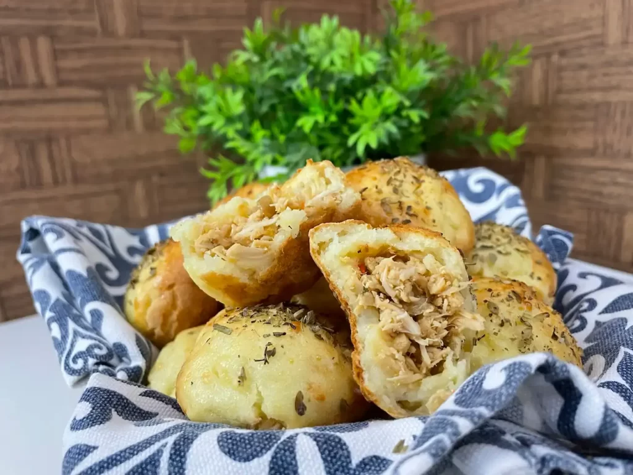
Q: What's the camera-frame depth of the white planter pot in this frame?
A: In this image, the depth of the white planter pot is roughly 17 in.
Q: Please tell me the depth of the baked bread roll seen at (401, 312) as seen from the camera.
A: The distance from the camera to the baked bread roll seen at (401, 312) is 9 in.
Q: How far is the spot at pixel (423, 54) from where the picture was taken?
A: The distance between the lens and the spot at pixel (423, 54) is 18 in.
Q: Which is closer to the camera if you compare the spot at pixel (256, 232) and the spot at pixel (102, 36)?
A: In the comparison between the spot at pixel (256, 232) and the spot at pixel (102, 36), the closer to the camera is the spot at pixel (256, 232).
